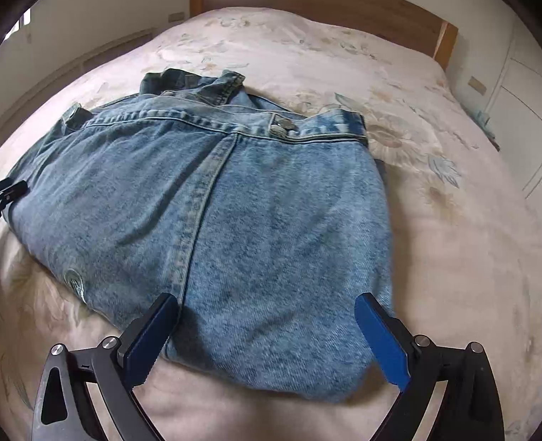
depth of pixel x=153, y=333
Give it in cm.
7.3

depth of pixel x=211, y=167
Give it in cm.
15.5

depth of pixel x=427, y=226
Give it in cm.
16.1

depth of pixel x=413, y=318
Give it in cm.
11.4

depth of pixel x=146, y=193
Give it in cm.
13.7

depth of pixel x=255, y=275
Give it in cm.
10.8

